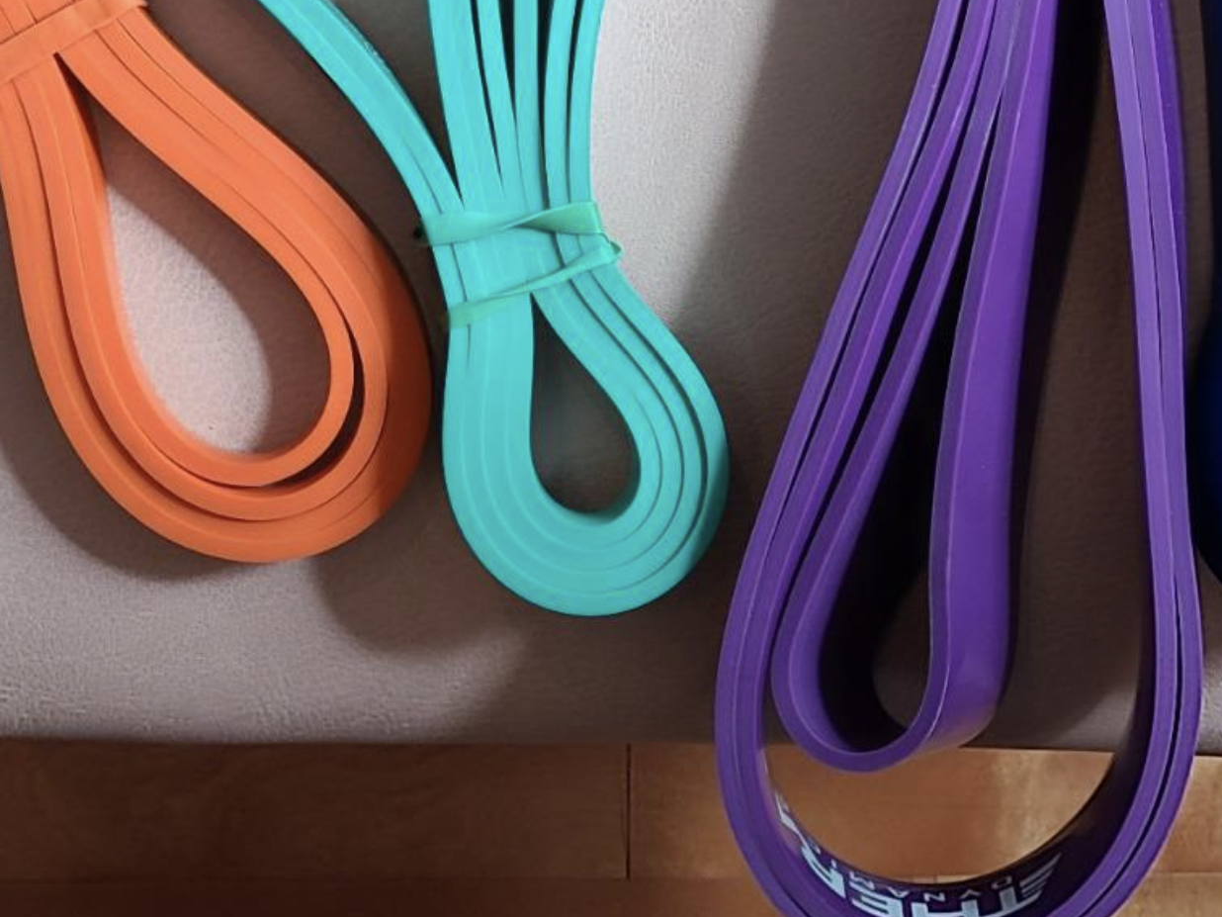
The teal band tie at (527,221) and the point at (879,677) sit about 0.127 m from each other.
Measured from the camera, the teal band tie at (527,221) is 0.551 m away.
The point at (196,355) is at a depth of 0.570 m.
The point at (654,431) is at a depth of 0.553 m.
